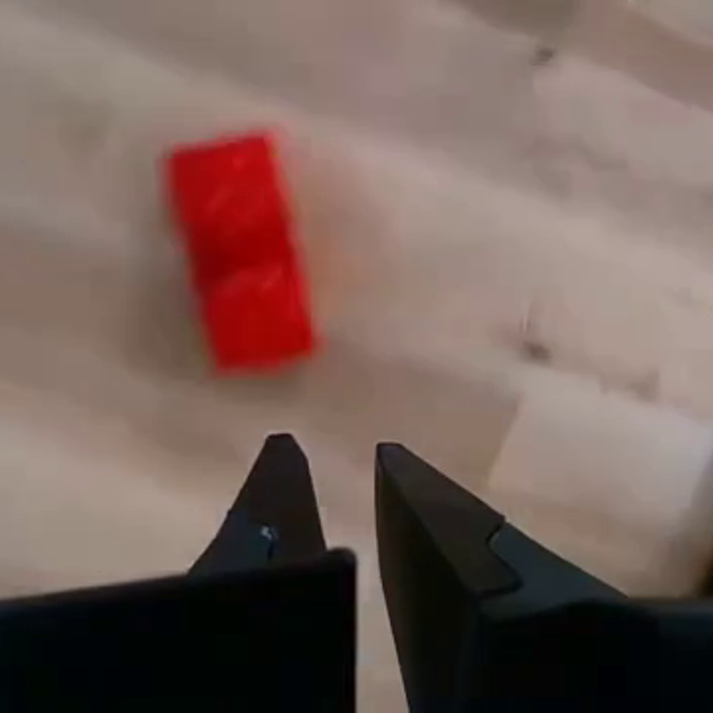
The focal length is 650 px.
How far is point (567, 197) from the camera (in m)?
0.20
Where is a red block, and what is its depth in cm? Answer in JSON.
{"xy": [224, 171], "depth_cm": 16.1}
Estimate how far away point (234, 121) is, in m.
0.19
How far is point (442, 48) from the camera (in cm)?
18.9
